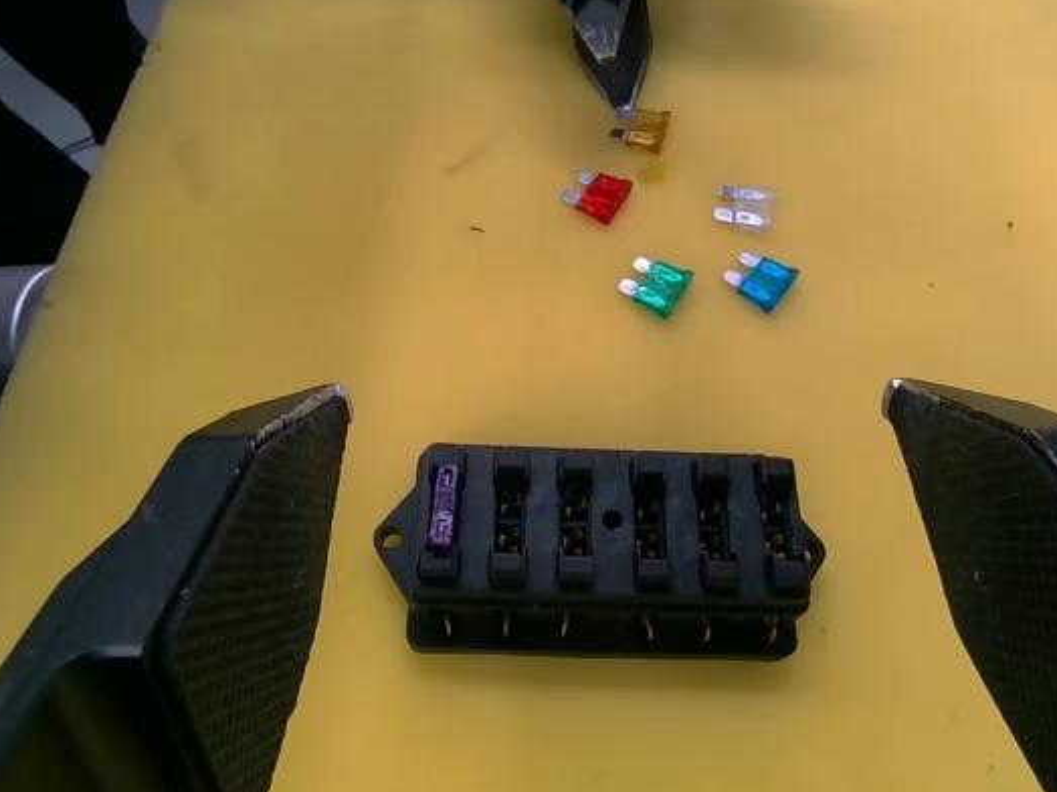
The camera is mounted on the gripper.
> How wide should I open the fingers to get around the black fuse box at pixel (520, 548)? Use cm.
4.7 centimeters.
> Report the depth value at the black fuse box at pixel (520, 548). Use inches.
7.1 inches.
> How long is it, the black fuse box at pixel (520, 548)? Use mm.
110 millimeters.
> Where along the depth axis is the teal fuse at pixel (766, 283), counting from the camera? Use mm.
247 millimeters.
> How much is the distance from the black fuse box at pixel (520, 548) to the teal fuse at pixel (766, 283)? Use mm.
120 millimeters.
